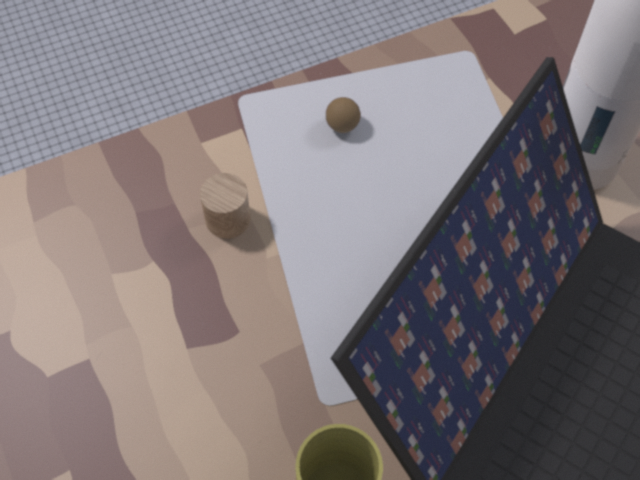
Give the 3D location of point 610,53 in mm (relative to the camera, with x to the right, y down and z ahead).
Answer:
(261, -167, 818)

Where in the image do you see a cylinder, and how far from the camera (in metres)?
[225, 205], 0.920 metres

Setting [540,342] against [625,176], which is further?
[625,176]

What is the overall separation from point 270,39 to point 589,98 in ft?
4.078

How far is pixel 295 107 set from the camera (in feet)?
3.432

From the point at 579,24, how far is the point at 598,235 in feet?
1.004

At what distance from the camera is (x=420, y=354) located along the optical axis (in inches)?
29.70

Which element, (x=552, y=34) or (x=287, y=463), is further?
(x=552, y=34)

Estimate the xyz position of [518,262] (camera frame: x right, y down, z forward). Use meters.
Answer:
(0.184, 0.021, 0.844)

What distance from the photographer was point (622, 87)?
0.844 m

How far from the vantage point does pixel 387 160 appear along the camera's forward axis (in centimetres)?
101.0

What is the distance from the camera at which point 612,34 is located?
2.633ft

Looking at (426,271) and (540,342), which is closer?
(426,271)

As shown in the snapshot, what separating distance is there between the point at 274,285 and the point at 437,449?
0.796 feet

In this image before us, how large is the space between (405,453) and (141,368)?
0.917 feet

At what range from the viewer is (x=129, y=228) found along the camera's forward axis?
38.04 inches

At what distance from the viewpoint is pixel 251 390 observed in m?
0.877

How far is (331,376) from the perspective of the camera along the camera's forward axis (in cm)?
88.3
